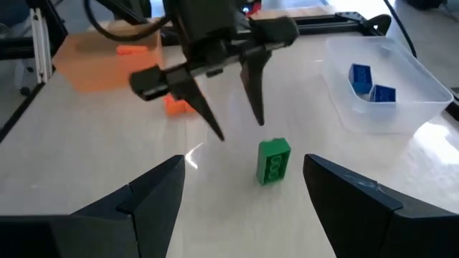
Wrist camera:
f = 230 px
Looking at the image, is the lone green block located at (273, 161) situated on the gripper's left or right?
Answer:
right
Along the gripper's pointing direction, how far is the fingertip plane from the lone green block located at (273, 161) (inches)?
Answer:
5.4
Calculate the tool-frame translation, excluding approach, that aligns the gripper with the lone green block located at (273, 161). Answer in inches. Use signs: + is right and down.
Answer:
[1.6, 2.9]
